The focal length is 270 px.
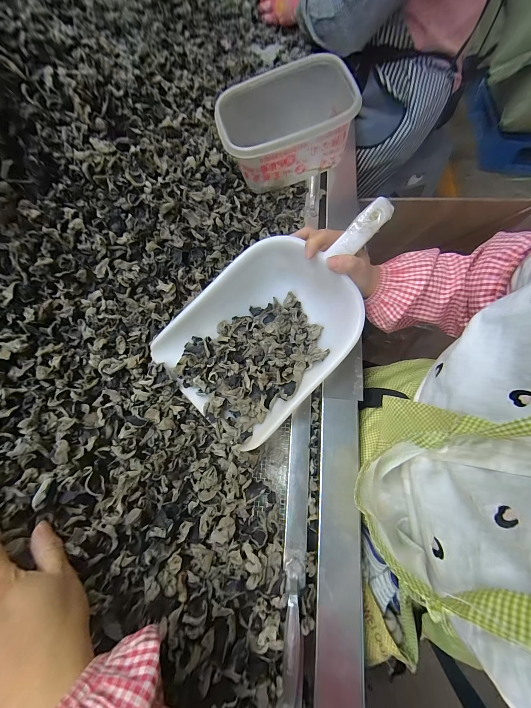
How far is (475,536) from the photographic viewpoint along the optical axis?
19.0cm

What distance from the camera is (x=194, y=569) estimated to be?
0.285m

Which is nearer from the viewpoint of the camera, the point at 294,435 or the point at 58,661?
the point at 58,661

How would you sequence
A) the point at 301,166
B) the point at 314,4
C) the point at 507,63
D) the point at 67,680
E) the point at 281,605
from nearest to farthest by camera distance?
the point at 67,680, the point at 281,605, the point at 301,166, the point at 314,4, the point at 507,63

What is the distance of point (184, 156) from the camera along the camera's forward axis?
0.411 meters

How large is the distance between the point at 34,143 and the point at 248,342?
13.45 inches

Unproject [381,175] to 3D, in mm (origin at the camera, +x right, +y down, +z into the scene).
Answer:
(327, -503, 764)

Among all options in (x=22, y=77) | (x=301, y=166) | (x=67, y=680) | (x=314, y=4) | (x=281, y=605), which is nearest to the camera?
(x=67, y=680)

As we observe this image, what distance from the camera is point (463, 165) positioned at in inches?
54.45

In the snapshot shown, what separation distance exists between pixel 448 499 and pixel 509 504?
5.3cm

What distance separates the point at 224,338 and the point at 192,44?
814 millimetres

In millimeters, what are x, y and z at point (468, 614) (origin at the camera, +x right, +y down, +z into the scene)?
(113, 145, 151)

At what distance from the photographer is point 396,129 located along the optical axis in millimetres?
660

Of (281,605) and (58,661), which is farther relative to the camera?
(281,605)

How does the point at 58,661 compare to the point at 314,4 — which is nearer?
the point at 58,661

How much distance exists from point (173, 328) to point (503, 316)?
34.1 centimetres

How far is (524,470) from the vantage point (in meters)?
0.177

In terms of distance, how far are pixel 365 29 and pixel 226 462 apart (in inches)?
33.94

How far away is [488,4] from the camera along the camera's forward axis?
54.5cm

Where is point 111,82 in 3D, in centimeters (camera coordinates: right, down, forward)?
(-20.8, -36.6, 36.5)

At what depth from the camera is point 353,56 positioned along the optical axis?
61.0 cm

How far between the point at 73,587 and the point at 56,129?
0.480 meters

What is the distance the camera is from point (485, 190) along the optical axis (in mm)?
1440
